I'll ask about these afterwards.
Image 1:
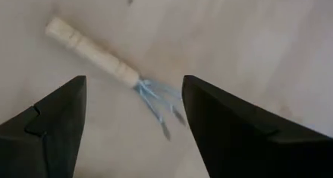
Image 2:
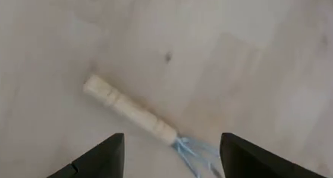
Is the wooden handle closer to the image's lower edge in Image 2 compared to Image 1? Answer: yes
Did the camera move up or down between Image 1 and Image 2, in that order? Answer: up
